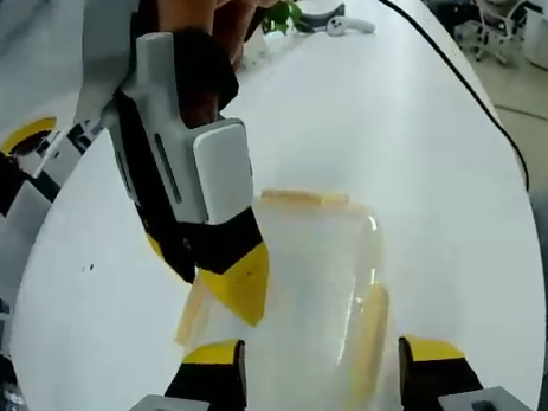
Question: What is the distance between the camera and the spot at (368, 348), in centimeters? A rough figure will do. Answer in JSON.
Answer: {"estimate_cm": 16}

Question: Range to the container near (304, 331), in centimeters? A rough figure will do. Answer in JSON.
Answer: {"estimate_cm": 18}

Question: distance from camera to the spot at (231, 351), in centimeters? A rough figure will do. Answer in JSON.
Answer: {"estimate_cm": 9}

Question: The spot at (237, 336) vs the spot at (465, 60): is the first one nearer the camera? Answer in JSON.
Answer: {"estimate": true}

